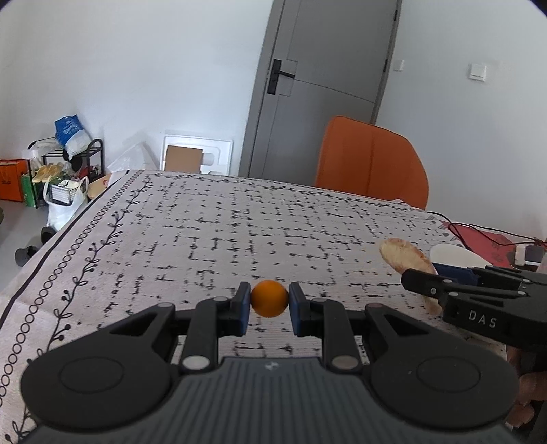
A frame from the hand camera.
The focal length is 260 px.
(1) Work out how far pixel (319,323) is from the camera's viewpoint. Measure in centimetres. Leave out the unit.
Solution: 9.7
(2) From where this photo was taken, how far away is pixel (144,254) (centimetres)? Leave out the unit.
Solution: 24.6
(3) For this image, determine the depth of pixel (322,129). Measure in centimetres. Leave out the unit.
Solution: 162.7
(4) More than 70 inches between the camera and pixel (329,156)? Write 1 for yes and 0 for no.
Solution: 0
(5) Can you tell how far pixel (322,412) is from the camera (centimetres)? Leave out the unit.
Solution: 4.3
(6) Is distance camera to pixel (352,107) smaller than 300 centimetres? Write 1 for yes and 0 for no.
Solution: 1
